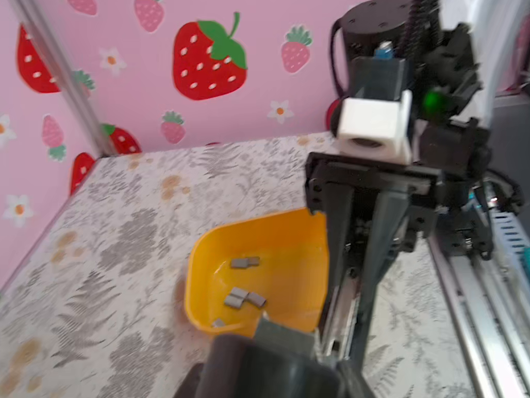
Q1. Please determine whether the yellow bowl seen at 212,285 is within 20cm of the gripper's fingertips in straight-line distance.
A1. No

Q2. Is the staples seen at 239,299 situated farther than 80cm from the tips of the gripper's fingers, straight-line?
A2. No

